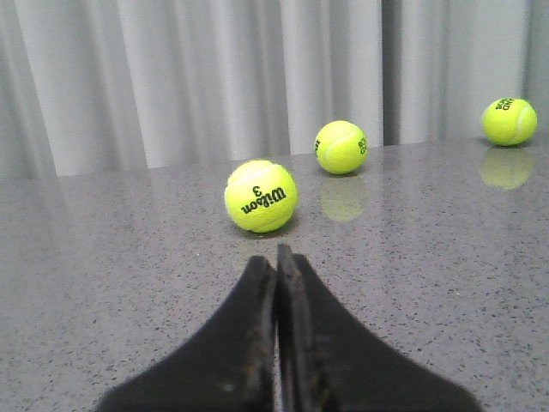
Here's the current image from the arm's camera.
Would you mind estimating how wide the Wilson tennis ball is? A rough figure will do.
67 mm
